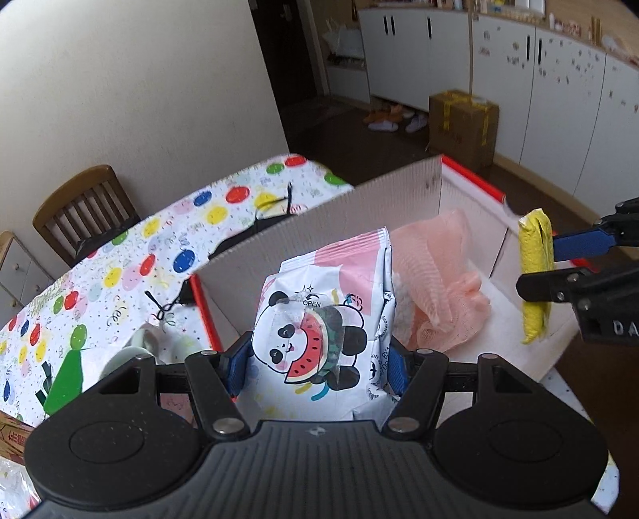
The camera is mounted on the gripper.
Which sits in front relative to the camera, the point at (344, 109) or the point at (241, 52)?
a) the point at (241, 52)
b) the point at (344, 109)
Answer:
a
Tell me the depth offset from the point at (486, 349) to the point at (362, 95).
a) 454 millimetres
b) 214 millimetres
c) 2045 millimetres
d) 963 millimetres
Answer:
c
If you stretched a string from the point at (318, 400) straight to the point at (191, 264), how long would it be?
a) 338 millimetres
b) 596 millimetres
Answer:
a
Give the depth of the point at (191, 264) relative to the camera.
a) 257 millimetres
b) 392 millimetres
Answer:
b
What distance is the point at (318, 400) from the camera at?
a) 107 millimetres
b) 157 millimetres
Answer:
a
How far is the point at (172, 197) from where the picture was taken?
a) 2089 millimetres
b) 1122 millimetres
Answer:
b
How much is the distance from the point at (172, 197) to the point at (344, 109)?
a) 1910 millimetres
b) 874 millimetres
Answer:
a
